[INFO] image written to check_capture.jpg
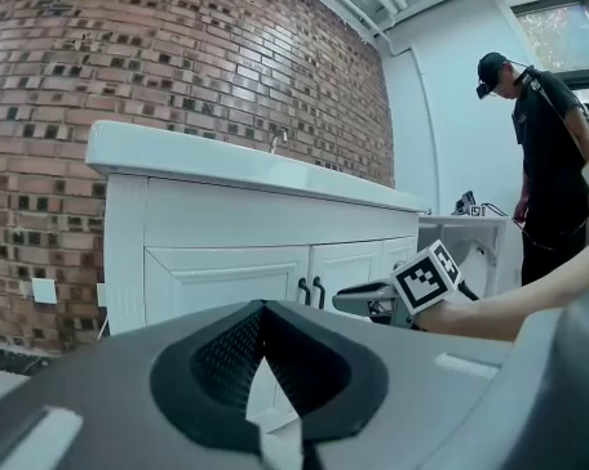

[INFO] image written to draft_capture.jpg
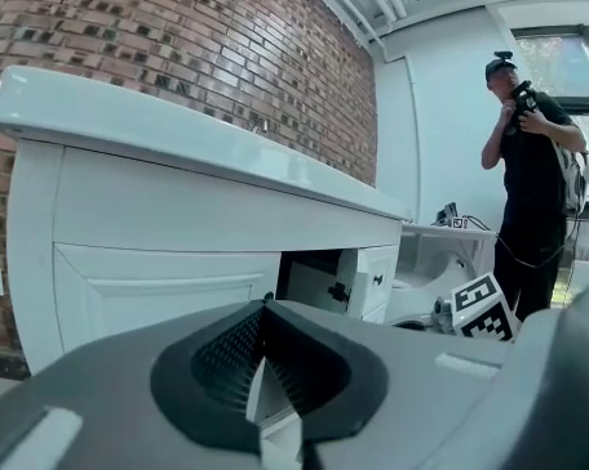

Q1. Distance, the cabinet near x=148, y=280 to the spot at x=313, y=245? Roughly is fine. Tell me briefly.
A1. About 27 centimeters.

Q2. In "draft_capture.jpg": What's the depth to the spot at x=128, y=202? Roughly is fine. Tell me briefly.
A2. 14 centimeters from the camera.

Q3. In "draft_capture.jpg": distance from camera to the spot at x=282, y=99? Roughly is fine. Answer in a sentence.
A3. It's 82 centimeters away.

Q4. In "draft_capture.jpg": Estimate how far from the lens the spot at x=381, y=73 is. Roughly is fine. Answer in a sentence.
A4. The depth is 158 centimeters.

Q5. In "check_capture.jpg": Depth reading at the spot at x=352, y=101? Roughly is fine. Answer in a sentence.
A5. It's roughly 123 centimeters from the lens.

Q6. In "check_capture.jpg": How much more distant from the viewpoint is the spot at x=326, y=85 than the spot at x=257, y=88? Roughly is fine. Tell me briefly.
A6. Roughly 29 centimeters farther from the camera.

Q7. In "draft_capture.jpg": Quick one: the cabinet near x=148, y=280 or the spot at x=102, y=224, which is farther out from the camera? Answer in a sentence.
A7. The cabinet near x=148, y=280 is more distant.

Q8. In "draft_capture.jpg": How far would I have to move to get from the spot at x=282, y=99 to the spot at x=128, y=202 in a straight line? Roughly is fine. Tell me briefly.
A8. Approximately 94 centimeters.

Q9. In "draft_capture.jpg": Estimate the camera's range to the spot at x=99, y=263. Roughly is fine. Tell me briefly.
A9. Looks like 13 centimeters.

